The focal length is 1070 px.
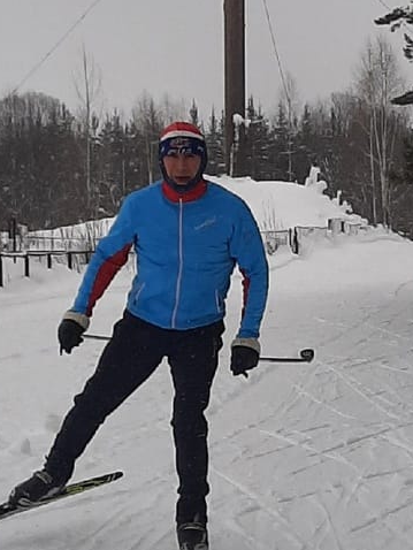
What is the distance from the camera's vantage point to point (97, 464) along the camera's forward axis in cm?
667

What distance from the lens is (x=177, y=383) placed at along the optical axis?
485cm

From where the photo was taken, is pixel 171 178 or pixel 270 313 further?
pixel 270 313

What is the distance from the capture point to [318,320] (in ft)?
53.0

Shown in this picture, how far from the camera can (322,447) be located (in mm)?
7317

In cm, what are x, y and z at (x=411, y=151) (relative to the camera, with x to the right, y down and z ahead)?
(292, -176, 1513)

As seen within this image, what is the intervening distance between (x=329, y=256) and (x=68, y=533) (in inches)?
1178

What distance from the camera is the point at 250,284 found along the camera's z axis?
5.07m

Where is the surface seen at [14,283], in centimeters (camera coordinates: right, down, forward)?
(-429, 19, 2384)

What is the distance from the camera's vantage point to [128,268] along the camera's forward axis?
1078 inches

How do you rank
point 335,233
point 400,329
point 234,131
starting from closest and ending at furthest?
point 400,329 < point 335,233 < point 234,131

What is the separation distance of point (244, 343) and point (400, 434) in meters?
3.22

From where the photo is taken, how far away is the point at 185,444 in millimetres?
4801

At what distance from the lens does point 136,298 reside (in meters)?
4.90

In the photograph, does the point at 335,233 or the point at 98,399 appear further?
the point at 335,233

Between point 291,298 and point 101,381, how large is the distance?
1580 cm

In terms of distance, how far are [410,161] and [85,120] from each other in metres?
45.5

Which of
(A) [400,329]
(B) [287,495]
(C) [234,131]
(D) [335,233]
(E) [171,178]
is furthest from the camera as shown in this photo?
(C) [234,131]

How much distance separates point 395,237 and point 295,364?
109 ft

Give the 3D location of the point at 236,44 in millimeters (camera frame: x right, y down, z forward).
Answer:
(1331, -10272, 47113)

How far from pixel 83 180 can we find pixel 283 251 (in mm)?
42206

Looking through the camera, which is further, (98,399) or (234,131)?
(234,131)

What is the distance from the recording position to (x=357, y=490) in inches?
239
